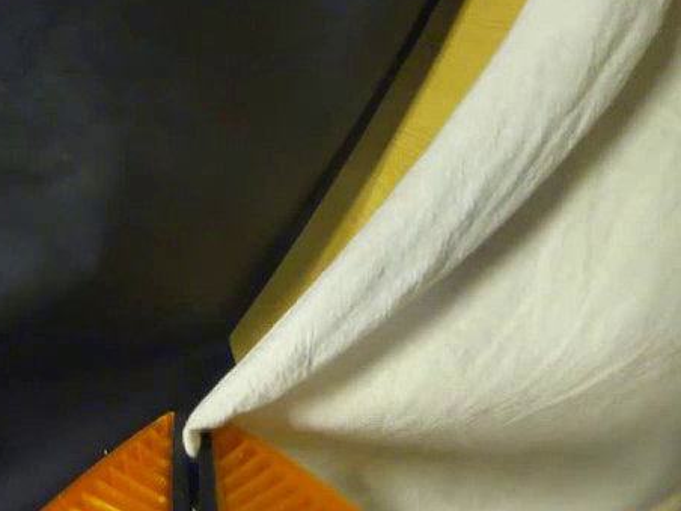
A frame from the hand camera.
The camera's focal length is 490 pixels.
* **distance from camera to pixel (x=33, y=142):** 10 inches
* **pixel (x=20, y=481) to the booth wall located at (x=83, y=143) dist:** 14 inches
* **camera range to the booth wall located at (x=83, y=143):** 11 inches
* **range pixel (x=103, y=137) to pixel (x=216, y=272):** 7 inches
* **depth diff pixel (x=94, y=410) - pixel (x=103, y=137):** 4 inches
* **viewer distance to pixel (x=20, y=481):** 13 inches
